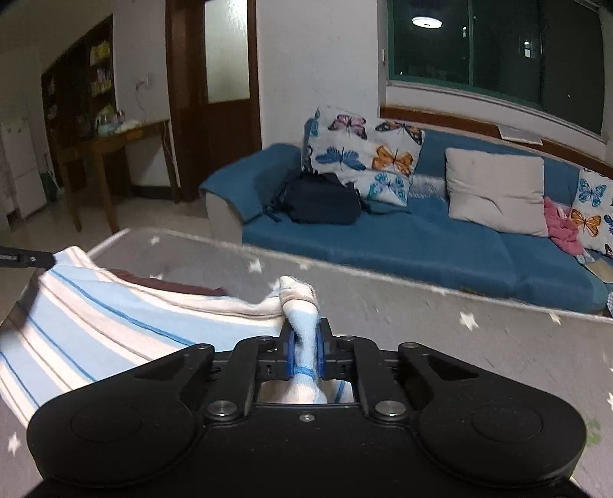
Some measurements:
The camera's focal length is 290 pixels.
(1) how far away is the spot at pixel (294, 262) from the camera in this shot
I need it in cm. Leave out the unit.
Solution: 36.9
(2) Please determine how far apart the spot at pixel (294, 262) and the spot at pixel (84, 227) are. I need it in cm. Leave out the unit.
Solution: 269.1
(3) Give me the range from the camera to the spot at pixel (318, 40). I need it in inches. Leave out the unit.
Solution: 53.9
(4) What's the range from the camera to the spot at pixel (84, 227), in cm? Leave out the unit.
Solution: 207.4
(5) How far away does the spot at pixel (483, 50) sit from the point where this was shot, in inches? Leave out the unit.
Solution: 57.9
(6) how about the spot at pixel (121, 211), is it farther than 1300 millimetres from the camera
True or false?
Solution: True
